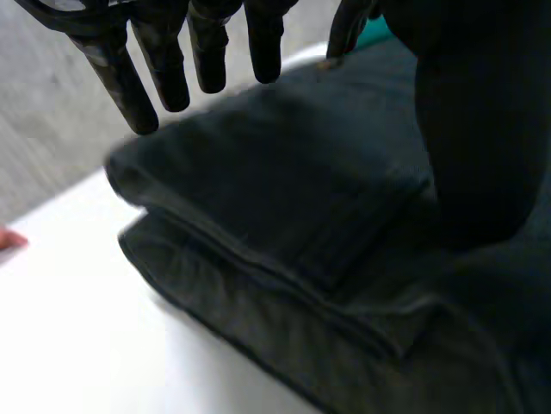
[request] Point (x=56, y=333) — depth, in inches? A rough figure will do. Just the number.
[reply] 8
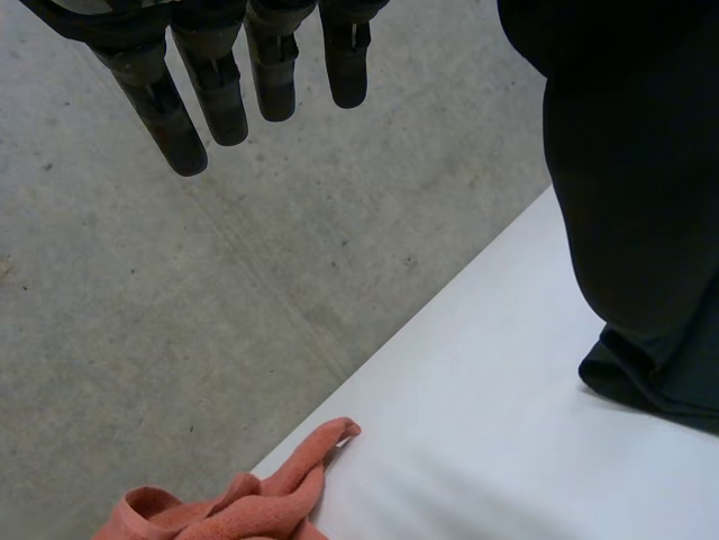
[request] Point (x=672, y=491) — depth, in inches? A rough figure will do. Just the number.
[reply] 8
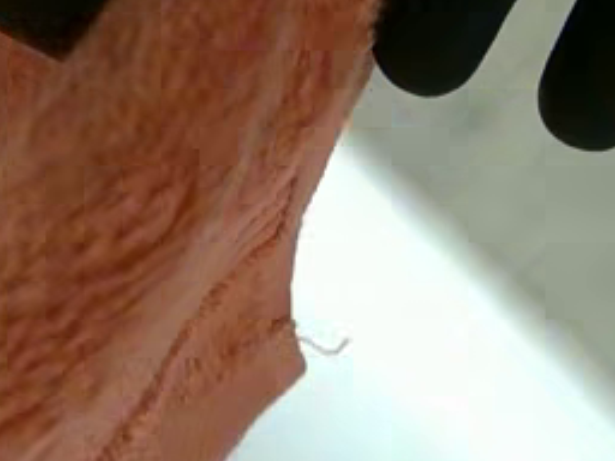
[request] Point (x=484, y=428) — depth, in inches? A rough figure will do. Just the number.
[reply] 20
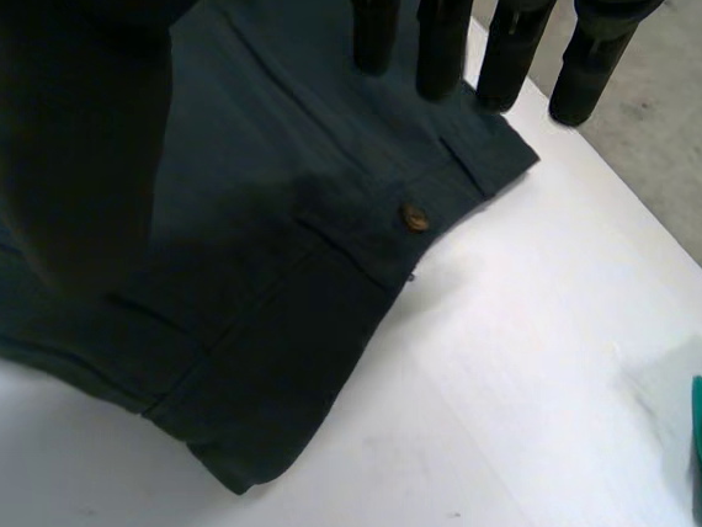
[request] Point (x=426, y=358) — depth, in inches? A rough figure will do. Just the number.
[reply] 9
